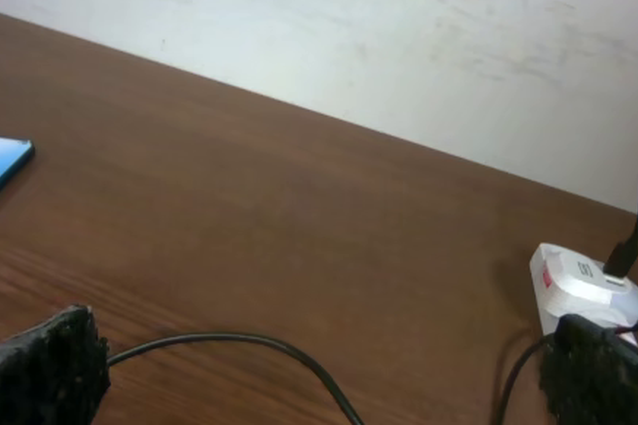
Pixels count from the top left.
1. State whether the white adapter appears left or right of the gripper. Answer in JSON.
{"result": "right"}
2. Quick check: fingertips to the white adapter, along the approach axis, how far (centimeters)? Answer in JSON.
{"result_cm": 19.7}
